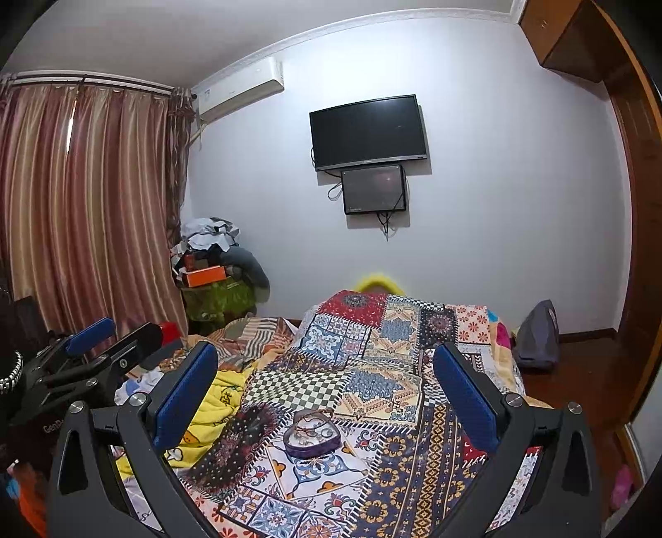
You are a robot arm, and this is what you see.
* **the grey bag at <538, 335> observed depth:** 109 cm.
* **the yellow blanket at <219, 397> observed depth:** 62 cm.
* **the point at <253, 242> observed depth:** 199 cm.
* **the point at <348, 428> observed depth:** 43 cm.
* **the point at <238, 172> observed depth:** 190 cm.
